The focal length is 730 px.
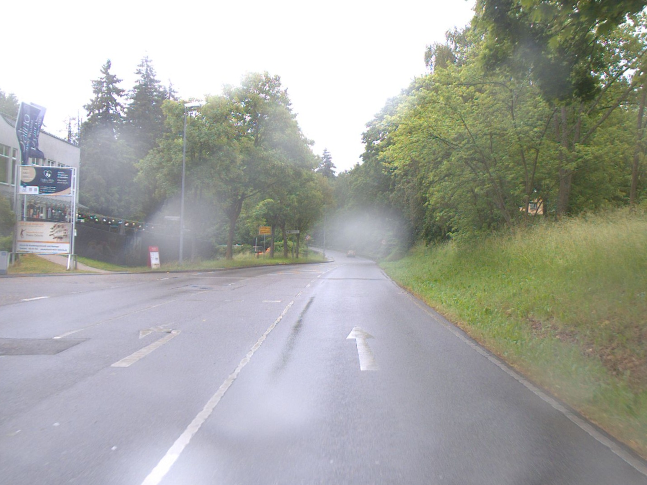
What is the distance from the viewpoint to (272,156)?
51188 millimetres

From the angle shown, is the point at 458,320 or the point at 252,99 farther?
the point at 252,99

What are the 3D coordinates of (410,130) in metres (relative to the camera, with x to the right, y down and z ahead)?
(3.40, -4.17, 28.34)

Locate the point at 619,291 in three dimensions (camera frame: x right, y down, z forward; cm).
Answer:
(584, 92, 1412)

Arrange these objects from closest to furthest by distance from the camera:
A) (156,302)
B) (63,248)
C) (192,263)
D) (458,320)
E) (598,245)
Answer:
(458,320) < (598,245) < (156,302) < (63,248) < (192,263)

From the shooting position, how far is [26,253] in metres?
36.8

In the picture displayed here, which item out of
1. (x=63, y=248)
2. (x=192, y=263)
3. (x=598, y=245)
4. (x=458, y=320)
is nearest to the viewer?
(x=458, y=320)

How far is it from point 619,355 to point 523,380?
360cm

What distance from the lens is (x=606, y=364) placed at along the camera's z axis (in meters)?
9.71

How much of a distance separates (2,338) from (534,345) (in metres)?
8.27

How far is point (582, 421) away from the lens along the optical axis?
628 cm

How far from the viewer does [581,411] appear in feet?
21.4

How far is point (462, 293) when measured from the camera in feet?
69.7

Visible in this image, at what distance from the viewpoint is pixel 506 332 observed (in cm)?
1233

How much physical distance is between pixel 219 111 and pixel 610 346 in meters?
33.7

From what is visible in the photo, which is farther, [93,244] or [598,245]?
[93,244]

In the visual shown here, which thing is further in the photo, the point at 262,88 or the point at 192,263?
the point at 262,88

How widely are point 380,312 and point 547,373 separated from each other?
7842mm

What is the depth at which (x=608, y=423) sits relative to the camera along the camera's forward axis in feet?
20.1

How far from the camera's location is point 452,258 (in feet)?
127

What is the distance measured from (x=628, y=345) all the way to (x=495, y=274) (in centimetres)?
1303

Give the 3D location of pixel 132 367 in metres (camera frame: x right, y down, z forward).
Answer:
(-2.33, 1.46, 8.99)

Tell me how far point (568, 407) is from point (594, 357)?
352cm
